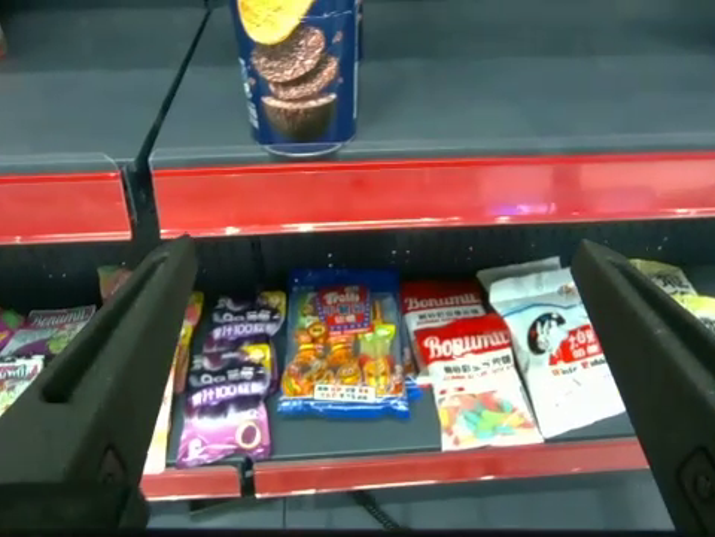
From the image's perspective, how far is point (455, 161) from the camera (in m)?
0.289

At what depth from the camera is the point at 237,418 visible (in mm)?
591

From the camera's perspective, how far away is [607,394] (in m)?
0.617

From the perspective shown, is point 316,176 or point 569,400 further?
point 569,400

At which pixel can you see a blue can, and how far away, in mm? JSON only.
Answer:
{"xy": [300, 75], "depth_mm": 255}

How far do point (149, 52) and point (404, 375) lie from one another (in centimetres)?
45.4

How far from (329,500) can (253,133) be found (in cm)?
79.5

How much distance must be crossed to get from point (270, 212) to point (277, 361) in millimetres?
397

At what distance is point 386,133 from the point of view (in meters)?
0.304

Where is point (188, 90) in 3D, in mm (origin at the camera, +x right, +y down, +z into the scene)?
(-123, -129, 356)

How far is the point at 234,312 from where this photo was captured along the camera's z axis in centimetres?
70.6

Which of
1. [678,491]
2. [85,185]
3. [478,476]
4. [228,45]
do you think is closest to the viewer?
[678,491]

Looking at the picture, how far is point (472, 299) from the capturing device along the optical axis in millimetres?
718

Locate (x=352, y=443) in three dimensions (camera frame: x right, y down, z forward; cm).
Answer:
(-0.7, 21.1, 58.1)

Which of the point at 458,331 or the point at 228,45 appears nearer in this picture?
the point at 228,45

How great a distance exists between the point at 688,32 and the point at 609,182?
0.249 meters

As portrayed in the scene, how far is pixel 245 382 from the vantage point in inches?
24.63

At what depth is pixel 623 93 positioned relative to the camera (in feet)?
1.136
